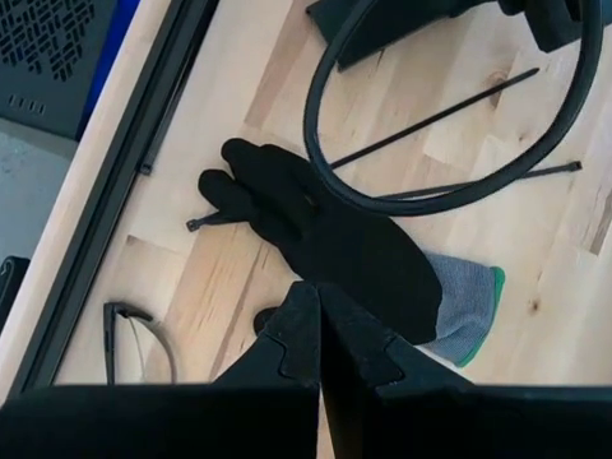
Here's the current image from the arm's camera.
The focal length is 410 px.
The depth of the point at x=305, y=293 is 0.10 metres.
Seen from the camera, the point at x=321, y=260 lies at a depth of 0.30 metres.
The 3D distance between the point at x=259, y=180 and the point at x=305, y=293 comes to 0.20 metres.
